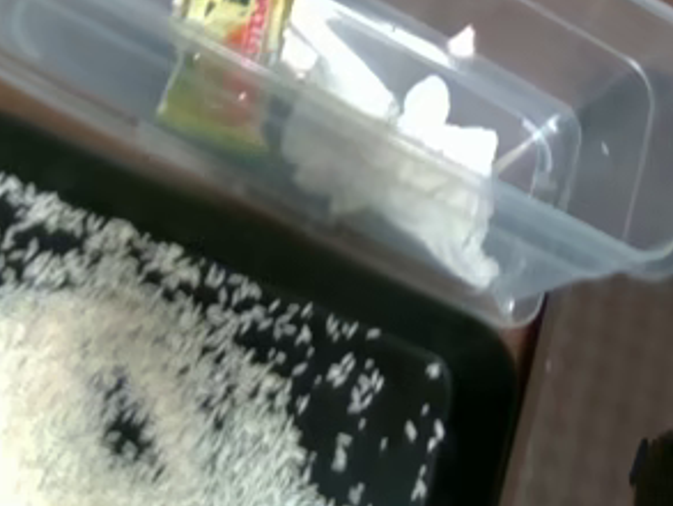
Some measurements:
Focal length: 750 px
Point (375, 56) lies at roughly 402 millimetres from the camera.
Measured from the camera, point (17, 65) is 334 millimetres away.
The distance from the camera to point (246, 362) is 329 millimetres.
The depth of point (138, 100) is 337 millimetres.
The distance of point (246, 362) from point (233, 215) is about 69 millimetres.
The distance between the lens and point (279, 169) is 346 millimetres.
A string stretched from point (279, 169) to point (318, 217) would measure 31 millimetres.
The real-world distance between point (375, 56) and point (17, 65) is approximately 184 millimetres.
